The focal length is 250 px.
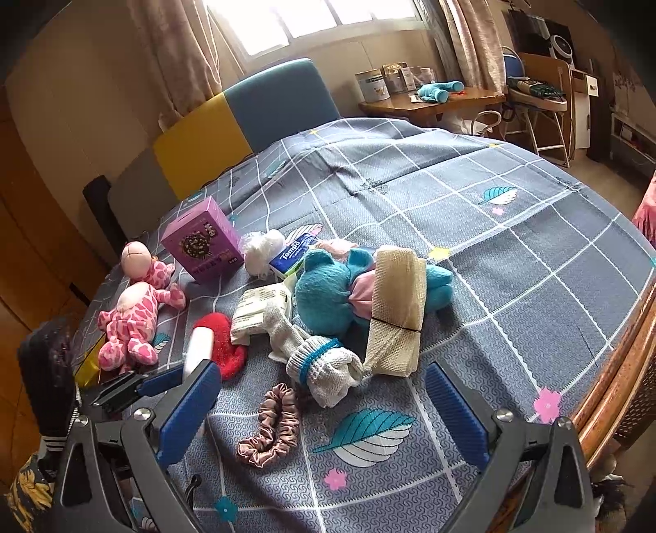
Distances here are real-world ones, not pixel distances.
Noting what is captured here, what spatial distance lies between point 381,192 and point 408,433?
1.177ft

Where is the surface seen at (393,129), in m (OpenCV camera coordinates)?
(0.193, -0.426, 0.570)

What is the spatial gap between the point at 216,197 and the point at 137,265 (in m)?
0.396

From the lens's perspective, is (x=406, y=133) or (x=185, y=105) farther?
(x=185, y=105)

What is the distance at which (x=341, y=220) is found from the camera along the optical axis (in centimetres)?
37.9

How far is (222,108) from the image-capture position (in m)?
0.735

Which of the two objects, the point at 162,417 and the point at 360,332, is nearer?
the point at 162,417

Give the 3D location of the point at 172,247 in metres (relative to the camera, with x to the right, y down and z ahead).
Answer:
(-0.243, -0.063, 0.354)

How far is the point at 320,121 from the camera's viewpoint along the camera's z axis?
2.656ft

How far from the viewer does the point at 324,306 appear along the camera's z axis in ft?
0.726

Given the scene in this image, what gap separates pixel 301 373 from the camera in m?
0.195

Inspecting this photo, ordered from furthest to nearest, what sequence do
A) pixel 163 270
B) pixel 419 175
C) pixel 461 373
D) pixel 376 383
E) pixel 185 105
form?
1. pixel 185 105
2. pixel 163 270
3. pixel 419 175
4. pixel 376 383
5. pixel 461 373

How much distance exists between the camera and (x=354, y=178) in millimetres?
455

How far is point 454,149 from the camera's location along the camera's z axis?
405mm

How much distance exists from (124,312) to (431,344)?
440 mm

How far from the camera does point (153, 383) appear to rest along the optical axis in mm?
179

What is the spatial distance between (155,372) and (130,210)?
960 millimetres

